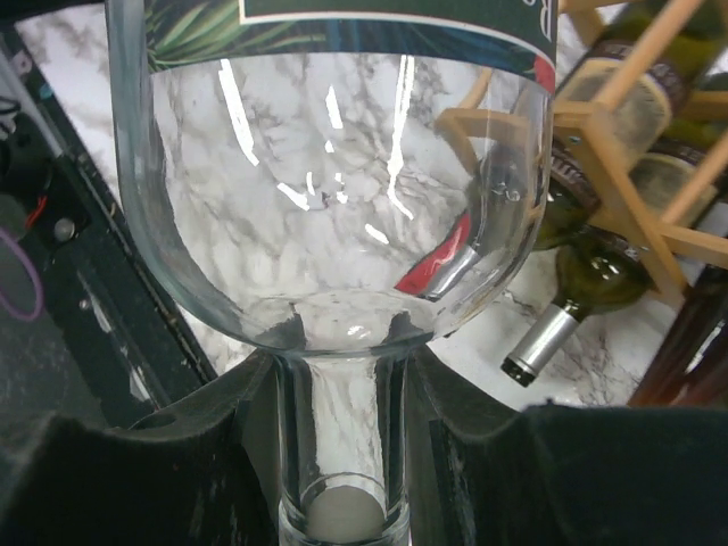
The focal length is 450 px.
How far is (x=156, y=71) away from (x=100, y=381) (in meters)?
0.569

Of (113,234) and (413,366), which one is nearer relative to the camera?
(413,366)

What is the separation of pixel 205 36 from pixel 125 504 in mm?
59

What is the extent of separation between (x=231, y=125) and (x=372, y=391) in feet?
0.207

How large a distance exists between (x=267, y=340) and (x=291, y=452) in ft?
0.131

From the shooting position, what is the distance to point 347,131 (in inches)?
2.55

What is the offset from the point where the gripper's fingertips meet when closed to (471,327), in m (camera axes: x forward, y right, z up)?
(0.308, 0.112, -0.032)

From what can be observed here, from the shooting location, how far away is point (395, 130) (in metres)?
0.066

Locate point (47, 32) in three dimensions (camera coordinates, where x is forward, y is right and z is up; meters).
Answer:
(0.617, -0.448, 0.341)

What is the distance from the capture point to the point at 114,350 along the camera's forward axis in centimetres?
53.3

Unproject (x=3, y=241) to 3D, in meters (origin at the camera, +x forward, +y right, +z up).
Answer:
(0.585, -0.483, 0.046)

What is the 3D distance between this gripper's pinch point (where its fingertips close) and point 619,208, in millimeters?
204

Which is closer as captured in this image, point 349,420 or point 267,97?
point 267,97

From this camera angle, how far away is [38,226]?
57.3 cm

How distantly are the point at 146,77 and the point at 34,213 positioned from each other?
64.7 centimetres

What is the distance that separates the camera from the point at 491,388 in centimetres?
44.7

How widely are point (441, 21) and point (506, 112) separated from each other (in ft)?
0.062

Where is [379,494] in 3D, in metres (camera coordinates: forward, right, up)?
(0.105, 0.003, -0.052)

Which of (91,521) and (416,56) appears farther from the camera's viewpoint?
(416,56)

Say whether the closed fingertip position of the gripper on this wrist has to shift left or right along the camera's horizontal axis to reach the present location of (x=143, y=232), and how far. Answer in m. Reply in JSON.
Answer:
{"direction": "left", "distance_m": 0.037}

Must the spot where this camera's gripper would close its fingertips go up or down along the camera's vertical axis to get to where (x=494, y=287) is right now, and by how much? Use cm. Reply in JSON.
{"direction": "up", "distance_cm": 1.7}

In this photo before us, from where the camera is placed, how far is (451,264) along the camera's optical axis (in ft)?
0.263

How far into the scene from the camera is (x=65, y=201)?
0.568 meters

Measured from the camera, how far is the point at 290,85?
6.2 cm

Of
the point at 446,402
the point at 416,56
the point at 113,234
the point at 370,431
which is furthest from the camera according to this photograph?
the point at 113,234

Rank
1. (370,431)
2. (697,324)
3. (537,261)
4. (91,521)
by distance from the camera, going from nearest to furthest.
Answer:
(91,521), (370,431), (697,324), (537,261)

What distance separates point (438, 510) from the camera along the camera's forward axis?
2.55 inches
